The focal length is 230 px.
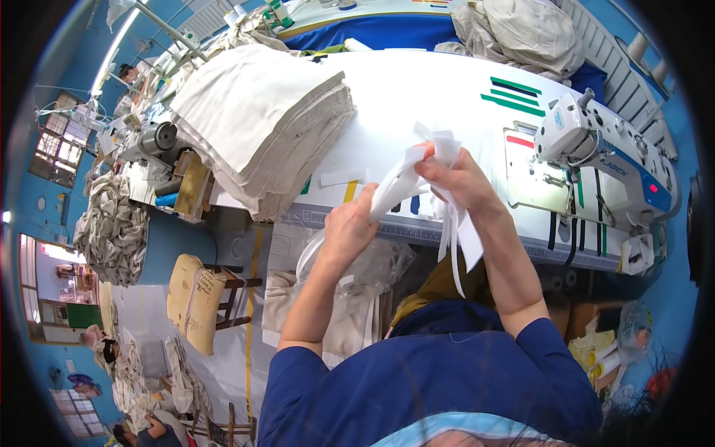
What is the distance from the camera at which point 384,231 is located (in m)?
0.447

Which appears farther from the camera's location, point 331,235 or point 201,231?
point 201,231

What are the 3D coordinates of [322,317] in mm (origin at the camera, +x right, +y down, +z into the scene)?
(-57, 151, 366)

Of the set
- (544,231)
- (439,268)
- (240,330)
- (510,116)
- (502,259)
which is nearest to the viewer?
(502,259)

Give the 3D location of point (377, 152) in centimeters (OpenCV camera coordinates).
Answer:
(4.4, -15.5, 45.1)

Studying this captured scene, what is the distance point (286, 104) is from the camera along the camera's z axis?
31.6cm

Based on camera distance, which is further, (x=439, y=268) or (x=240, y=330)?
(x=240, y=330)

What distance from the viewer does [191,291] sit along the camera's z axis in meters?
0.780

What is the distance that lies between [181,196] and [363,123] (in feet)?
1.729

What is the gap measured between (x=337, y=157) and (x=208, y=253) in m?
1.346

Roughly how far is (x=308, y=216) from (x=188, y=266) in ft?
2.487

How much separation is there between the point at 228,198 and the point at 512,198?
67.9 centimetres

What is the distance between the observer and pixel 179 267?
81.0cm

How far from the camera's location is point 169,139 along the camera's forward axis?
17.81 inches

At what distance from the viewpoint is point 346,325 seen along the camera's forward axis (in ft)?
2.274

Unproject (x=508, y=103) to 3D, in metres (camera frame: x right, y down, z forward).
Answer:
(0.372, -0.303, 0.406)

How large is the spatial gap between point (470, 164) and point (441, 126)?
21.2 centimetres

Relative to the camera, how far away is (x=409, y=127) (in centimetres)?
43.4

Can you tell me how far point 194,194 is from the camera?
0.546 m

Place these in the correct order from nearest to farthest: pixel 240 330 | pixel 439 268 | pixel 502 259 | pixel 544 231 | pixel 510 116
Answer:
pixel 502 259, pixel 544 231, pixel 510 116, pixel 439 268, pixel 240 330

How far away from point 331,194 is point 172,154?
0.578m

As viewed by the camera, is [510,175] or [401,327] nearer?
[510,175]

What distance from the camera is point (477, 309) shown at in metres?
0.414
